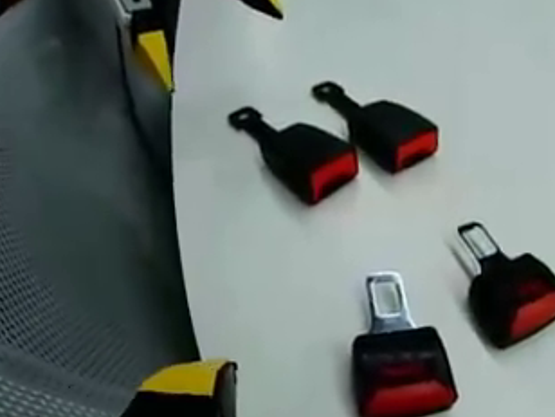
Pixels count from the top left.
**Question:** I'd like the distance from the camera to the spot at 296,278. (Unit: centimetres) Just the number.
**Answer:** 25.5

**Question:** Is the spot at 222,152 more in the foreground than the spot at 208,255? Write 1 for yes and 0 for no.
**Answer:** 0

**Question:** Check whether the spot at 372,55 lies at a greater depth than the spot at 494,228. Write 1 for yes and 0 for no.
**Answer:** 1

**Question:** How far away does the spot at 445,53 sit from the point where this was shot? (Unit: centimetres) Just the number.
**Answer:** 43.9

